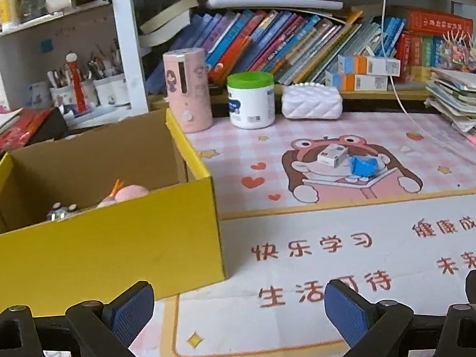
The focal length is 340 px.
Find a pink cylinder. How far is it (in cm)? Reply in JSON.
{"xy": [185, 66], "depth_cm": 59.8}
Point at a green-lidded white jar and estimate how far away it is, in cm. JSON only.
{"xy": [250, 90], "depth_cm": 62.3}
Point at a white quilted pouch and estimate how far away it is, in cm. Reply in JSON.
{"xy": [302, 100], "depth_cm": 66.4}
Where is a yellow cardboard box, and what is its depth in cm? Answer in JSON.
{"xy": [160, 238], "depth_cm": 28.3}
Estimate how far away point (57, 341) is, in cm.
8.1
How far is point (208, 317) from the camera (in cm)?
30.2
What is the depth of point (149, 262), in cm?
29.2
